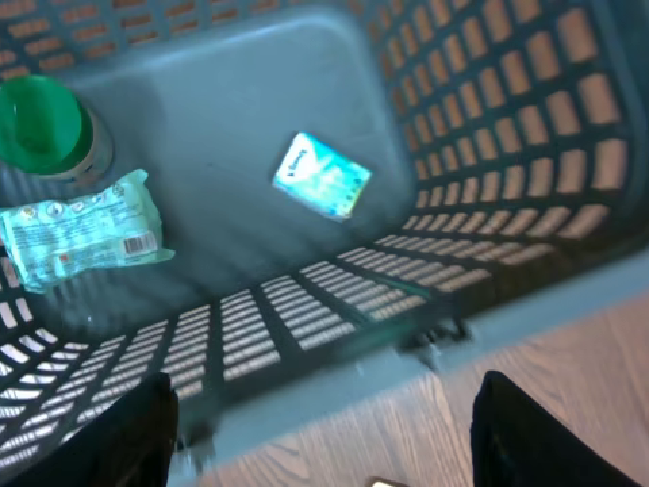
Looking at this photo, is pixel <615, 351> farther from the camera than pixel <125, 192>? (yes/no) -> Yes
Looking at this photo, is pixel <34, 361> farther from the camera than pixel <322, 254>? (yes/no) -> No
Looking at this photo, is pixel <239, 263> farther from the camera than pixel <505, 325>? (yes/no) -> Yes
